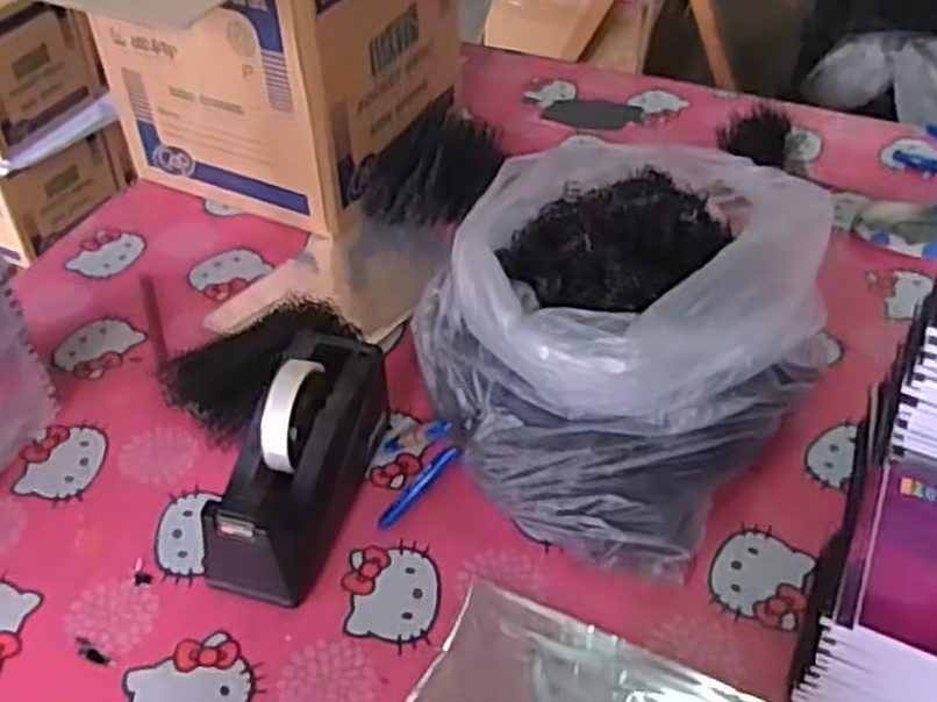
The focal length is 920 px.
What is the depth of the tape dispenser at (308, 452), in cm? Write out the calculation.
Edges: (355, 338), (235, 593)
Physical size: about 22.1 cm
Size in the image = sqrt((355 - 235)^2 + (593 - 338)^2) = 282 px
Depth = focal length * physical size / size in the image = 920 * 22.1 / 282 = 72.1 cm
